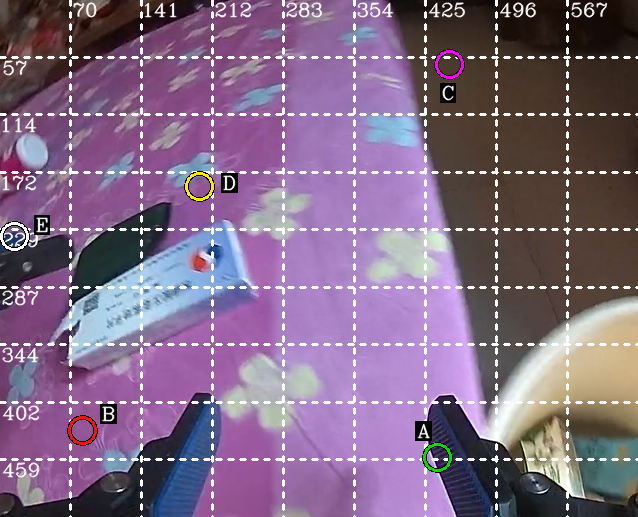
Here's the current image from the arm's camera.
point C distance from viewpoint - 108.0 centimeters.
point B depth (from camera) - 18.7 centimeters.
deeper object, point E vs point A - Point E.
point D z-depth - 27.8 centimeters.
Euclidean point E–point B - 14.1 centimeters.
